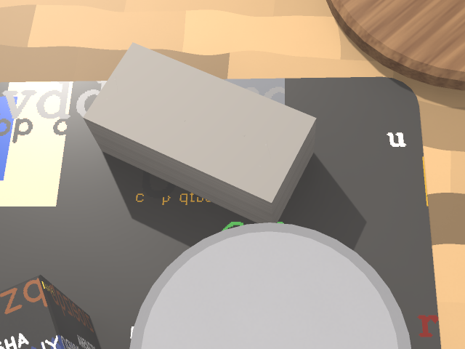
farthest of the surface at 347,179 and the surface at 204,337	The surface at 347,179
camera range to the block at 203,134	0.292 metres
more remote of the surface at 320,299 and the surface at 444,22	The surface at 444,22
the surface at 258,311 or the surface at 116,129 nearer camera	The surface at 258,311
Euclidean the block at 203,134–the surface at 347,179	0.071 metres
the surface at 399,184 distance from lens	0.312 metres
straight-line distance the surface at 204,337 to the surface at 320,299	0.032 metres
